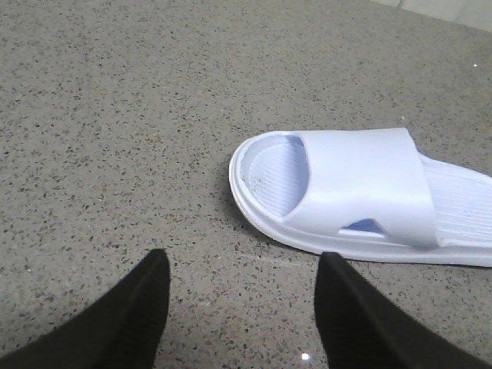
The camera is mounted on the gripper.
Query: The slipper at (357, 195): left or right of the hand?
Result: From what I can see, right.
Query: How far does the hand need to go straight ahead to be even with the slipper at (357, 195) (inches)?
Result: 4.5 inches ahead.
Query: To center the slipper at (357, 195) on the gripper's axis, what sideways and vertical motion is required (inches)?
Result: The gripper should go 2.8 inches right and 1.0 inches down.
